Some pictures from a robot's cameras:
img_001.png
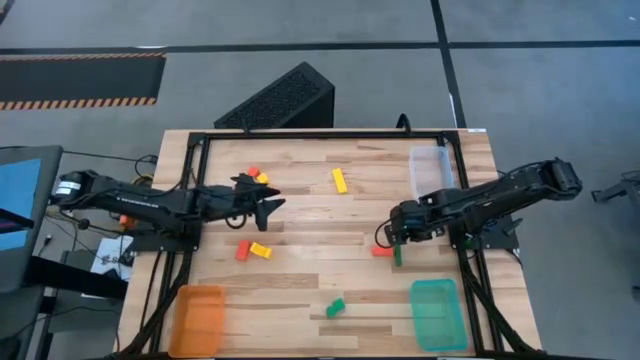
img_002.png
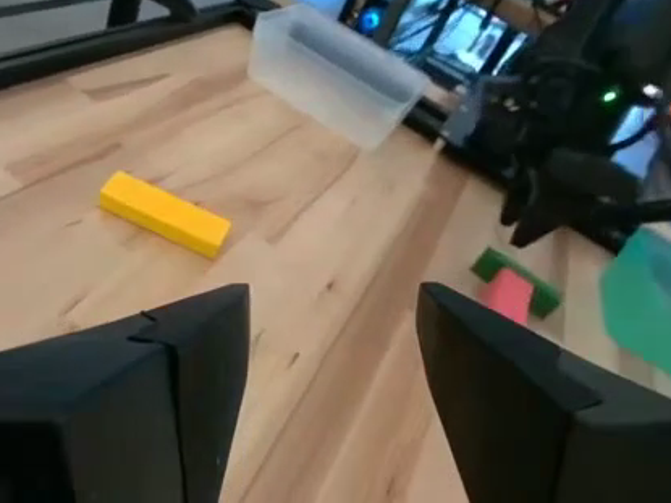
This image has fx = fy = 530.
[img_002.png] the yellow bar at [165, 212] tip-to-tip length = 92 millimeters
